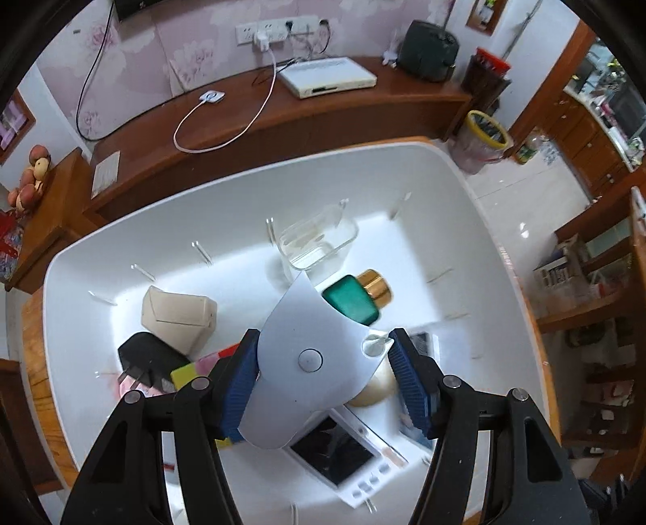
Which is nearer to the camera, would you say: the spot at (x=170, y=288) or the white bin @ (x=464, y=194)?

white bin @ (x=464, y=194)

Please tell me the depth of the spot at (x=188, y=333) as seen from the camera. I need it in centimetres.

15.3

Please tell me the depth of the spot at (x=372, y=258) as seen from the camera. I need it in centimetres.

20.8

